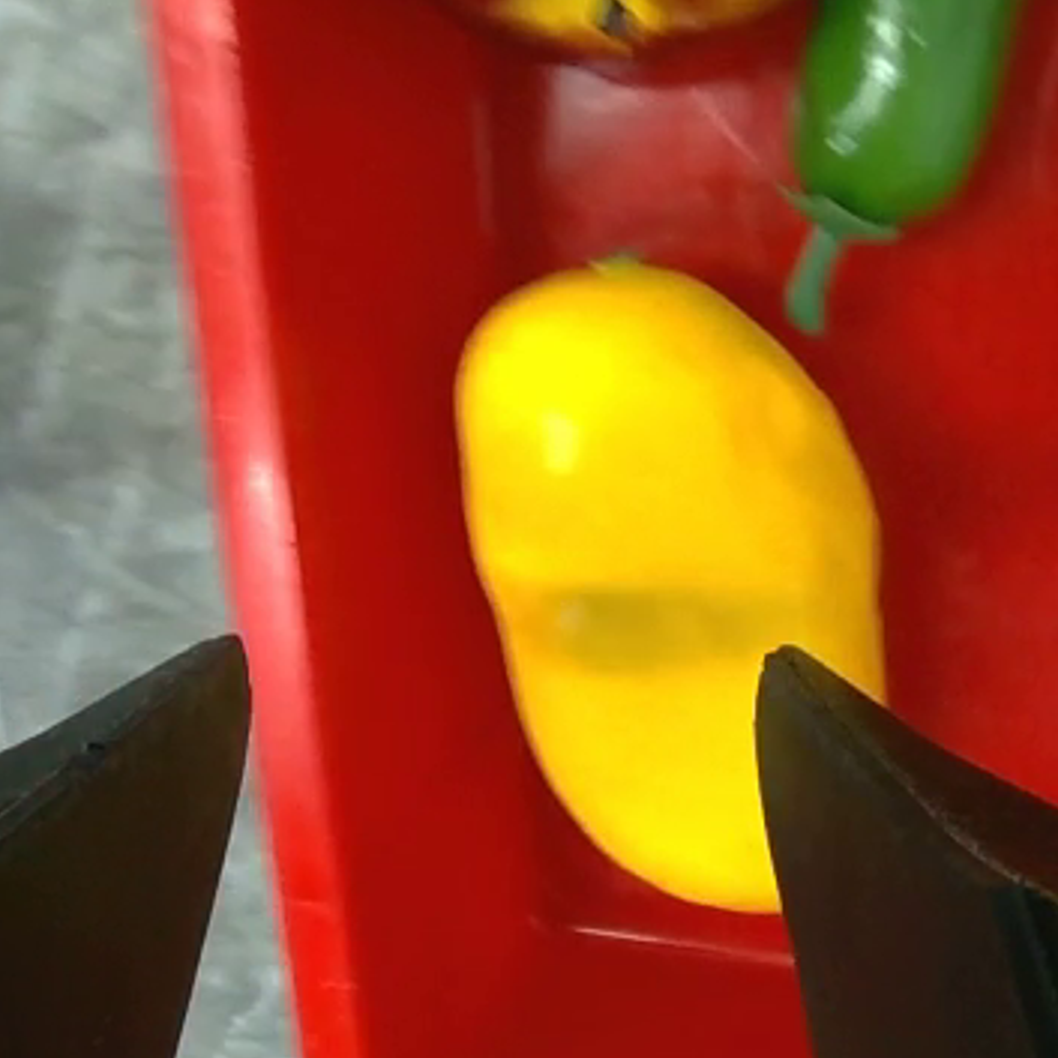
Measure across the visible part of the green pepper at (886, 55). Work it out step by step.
Physical size ≈ 2.9 cm
Edge pixels: (813, 33), (1000, 90)
Size in the image = √((1000 - 813)² + (90 - 33)²) = 195 px
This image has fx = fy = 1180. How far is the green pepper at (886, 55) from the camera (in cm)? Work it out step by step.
Distance from the camera = focal length × physical size / size in the image = 1180 × 2.9 / 195 = 17.5 cm
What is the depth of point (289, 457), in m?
0.169
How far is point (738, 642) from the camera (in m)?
0.177
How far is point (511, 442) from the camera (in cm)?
17.8
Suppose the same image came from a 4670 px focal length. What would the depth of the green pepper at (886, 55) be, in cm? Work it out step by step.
Distance from the camera = focal length × physical size / size in the image = 4670 × 2.9 / 195 = 69.5 cm
